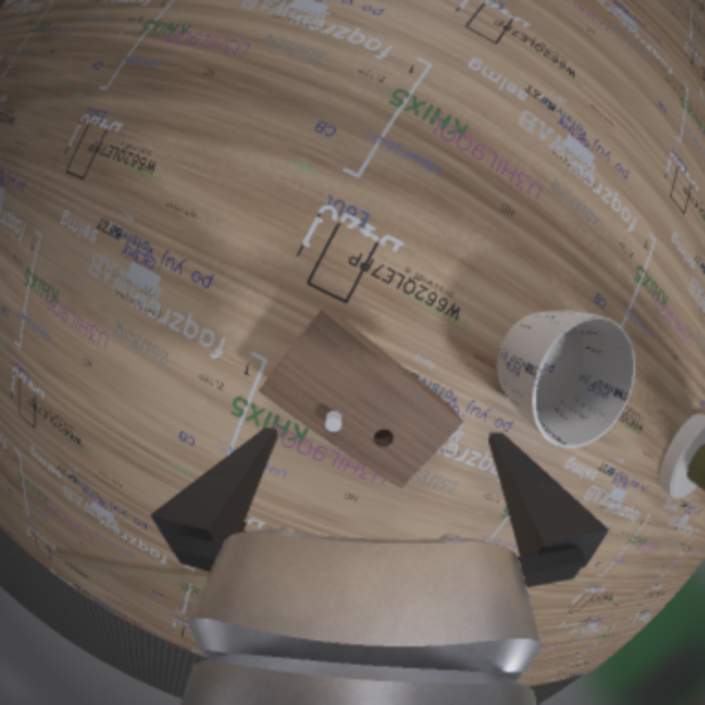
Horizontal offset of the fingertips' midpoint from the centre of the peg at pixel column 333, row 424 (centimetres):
2.1 cm
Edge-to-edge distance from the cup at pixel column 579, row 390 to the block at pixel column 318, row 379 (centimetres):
2.9 cm
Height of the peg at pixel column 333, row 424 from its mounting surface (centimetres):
0.8 cm
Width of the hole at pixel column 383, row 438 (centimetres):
1.1 cm
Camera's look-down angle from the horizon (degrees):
77°
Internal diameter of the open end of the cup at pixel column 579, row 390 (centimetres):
6.6 cm
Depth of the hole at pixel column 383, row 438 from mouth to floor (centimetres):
1.0 cm
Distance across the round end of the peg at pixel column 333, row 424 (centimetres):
0.7 cm
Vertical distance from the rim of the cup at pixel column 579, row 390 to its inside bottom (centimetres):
4.3 cm
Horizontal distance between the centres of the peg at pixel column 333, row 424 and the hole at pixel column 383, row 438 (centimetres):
2.7 cm
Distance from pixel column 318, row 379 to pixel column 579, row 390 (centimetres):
15.9 cm
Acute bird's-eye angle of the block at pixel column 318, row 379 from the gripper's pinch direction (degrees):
40°
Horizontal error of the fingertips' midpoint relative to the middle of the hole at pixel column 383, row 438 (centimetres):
1.8 cm
